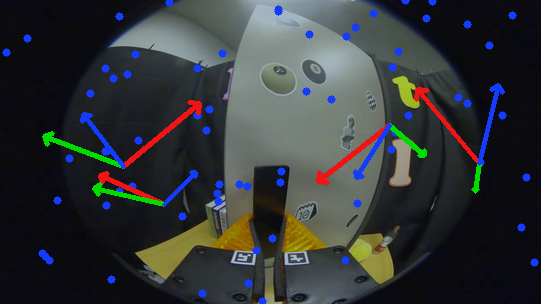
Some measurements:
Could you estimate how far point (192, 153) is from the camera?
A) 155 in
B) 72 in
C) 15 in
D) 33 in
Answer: D
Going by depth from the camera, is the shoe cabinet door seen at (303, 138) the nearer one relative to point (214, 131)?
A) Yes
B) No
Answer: A
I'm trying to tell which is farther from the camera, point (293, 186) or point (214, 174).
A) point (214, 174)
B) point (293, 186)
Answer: A
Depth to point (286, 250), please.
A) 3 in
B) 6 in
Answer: A
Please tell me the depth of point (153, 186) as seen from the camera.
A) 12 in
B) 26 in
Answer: B
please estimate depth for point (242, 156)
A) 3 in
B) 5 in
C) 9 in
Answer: B
